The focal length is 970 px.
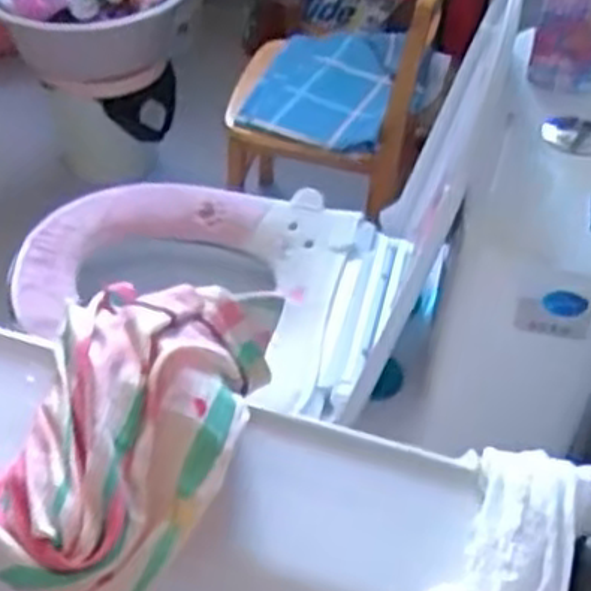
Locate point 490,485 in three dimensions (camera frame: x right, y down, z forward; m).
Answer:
(0.104, 0.102, 0.542)

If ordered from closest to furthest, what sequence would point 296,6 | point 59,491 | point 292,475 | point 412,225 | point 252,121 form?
point 59,491 → point 292,475 → point 412,225 → point 252,121 → point 296,6

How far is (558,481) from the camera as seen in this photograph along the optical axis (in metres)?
0.54

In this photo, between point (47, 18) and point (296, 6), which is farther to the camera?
point (296, 6)

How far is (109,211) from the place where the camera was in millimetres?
1332

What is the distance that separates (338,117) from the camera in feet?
5.45

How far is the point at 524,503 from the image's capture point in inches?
20.51

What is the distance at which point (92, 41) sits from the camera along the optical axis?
6.186 ft

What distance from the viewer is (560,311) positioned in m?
0.82

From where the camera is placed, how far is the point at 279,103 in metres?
1.69

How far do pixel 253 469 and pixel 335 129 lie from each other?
1142mm

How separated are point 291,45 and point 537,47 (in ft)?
2.88

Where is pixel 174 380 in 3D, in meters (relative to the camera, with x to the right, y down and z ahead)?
(-0.064, 0.045, 0.515)

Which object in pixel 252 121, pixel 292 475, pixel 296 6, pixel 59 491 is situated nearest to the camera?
pixel 59 491

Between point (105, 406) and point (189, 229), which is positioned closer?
point (105, 406)

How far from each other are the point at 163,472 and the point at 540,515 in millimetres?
194

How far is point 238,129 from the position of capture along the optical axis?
5.325 ft

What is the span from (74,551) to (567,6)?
0.70 meters

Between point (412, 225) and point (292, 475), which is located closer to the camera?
point (292, 475)

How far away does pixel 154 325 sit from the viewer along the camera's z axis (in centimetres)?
54.1

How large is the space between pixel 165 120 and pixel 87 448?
1460 mm

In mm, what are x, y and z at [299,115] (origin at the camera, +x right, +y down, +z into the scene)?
(7, -311, 1673)

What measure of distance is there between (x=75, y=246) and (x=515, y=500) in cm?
91.0
